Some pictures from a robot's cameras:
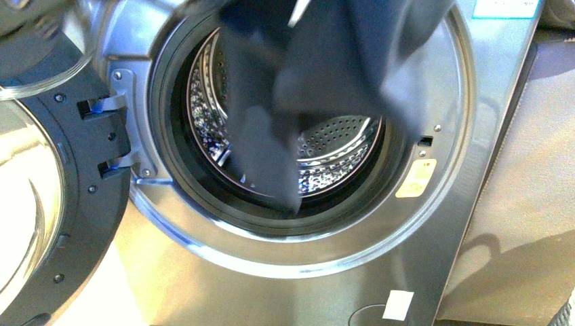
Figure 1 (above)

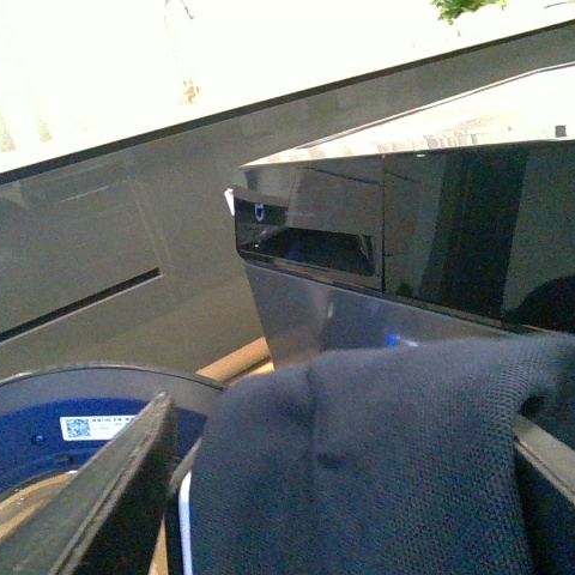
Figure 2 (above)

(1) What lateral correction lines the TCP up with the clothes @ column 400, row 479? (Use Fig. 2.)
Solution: right 0.015 m
